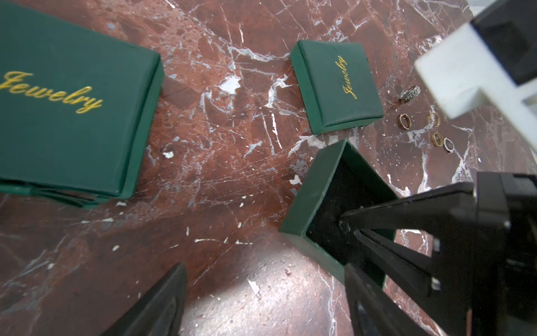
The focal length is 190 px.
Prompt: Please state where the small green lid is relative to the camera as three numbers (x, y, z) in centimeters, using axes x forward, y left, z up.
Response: (18.5, -6.9, 7.6)

